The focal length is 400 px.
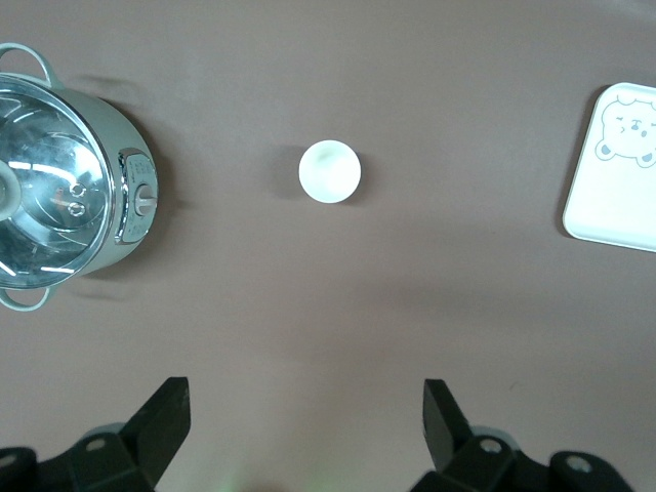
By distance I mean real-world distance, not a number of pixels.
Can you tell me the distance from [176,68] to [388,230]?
37.7 cm

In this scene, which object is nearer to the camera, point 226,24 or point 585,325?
point 226,24

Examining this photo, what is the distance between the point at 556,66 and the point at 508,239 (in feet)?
0.816

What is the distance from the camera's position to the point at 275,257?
60.3 centimetres

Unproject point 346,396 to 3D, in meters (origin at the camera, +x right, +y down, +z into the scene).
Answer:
(0.026, 0.238, 0.648)

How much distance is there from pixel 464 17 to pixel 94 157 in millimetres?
516

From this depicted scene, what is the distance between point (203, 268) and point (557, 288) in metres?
0.546

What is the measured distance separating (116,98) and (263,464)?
62.1cm

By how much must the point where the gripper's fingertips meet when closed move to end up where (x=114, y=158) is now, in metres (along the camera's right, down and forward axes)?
(-0.239, -0.168, 0.288)

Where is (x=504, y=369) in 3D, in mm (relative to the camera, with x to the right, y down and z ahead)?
(280, 192, 638)

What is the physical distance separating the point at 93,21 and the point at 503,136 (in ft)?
1.937

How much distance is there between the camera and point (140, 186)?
491 mm

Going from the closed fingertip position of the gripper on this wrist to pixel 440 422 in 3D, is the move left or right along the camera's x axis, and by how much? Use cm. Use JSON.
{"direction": "right", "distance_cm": 4.5}

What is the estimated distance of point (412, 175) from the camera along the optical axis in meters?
0.579

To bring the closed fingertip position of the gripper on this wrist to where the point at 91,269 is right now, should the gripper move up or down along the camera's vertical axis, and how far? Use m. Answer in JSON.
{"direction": "up", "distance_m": 0.039}

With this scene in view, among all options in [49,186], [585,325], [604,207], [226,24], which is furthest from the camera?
[585,325]

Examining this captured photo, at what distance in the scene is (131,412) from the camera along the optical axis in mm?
654

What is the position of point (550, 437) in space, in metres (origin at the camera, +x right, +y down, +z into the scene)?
(0.370, 0.314, 0.663)

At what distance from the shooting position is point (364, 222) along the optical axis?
23.34 inches

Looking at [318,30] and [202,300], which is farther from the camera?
[202,300]

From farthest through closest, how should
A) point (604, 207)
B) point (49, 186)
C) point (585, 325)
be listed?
point (585, 325), point (604, 207), point (49, 186)

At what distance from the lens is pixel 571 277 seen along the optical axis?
60.8 cm

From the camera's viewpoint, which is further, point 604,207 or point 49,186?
point 604,207

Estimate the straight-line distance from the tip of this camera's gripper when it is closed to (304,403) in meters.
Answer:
0.522

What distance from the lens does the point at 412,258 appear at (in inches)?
23.74

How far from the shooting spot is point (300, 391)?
0.646 m

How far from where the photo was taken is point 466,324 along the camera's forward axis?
623 millimetres
